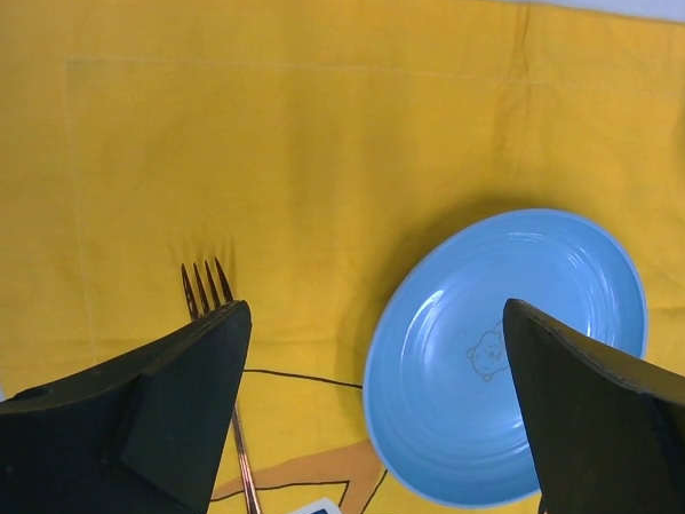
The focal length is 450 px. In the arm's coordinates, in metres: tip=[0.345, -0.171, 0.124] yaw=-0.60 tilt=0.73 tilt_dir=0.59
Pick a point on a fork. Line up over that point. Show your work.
Fork: pixel (249, 491)
Spot straight below the gripper: (318, 254)
Offset right in the picture ≈ -0.046 m
Offset up in the picture ≈ -0.147 m
Picture right, in the arm's axes = (cos(yaw), sin(yaw)) = (cos(-0.60), sin(-0.60)) = (0.825, -0.565)
Picture up, in the arm's axes = (-sin(yaw), cos(yaw)) = (0.565, 0.825)
Move = offset right * picture right + offset up * picture up = -0.046 * (0.825, -0.565) + (-0.147) * (0.565, 0.825) = (-0.121, -0.095) m
New position = tip + move = (0.345, -0.171) + (-0.121, -0.095) = (0.224, -0.266) m
Length of the move = sqrt((-0.121)^2 + (-0.095)^2) = 0.154 m
Lined up before moving (within 0.02 m)? 0.154 >= 0.02, so no
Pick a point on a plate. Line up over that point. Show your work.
Plate: pixel (440, 403)
Spot straight below the gripper: (318, 254)
Offset right in the picture ≈ 0.078 m
Offset up in the picture ≈ -0.104 m
Picture right, in the arm's axes = (cos(yaw), sin(yaw)) = (cos(-0.60), sin(-0.60)) = (0.825, -0.565)
Picture up, in the arm's axes = (-sin(yaw), cos(yaw)) = (0.565, 0.825)
Move = offset right * picture right + offset up * picture up = 0.078 * (0.825, -0.565) + (-0.104) * (0.565, 0.825) = (0.006, -0.130) m
New position = tip + move = (0.345, -0.171) + (0.006, -0.130) = (0.351, -0.301) m
Length of the move = sqrt(0.006^2 + (-0.130)^2) = 0.130 m
Lined up before moving (within 0.02 m)? 0.130 >= 0.02, so no
